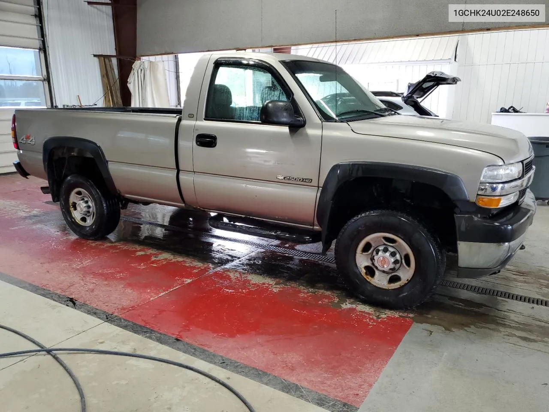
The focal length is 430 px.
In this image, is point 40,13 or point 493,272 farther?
point 40,13

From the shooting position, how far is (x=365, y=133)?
3246 mm

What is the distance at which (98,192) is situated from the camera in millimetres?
4777

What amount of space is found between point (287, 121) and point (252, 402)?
202 cm

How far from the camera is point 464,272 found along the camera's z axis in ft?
10.1

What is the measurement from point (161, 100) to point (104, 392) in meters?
10.8

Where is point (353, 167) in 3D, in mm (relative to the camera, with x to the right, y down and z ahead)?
(595, -288, 3238)

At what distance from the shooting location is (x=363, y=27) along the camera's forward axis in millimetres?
8109

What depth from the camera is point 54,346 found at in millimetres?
2877

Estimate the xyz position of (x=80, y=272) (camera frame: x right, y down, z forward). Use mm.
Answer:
(-1872, 643, 4156)

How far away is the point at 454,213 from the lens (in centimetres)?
306

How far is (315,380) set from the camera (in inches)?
100

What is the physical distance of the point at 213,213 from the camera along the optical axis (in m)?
4.18

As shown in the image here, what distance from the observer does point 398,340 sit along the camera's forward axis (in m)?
2.98

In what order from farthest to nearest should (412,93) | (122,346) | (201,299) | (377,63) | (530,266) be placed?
(377,63), (412,93), (530,266), (201,299), (122,346)

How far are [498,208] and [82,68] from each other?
1156 centimetres

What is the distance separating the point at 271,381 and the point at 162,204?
2.50 m

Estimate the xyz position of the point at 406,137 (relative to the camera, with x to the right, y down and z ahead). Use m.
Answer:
(0.95, -0.50, 3.11)

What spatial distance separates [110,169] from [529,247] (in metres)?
4.74

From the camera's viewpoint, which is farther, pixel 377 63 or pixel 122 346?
pixel 377 63

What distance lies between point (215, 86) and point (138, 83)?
8.76 m

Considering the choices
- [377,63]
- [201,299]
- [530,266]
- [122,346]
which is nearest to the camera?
[122,346]
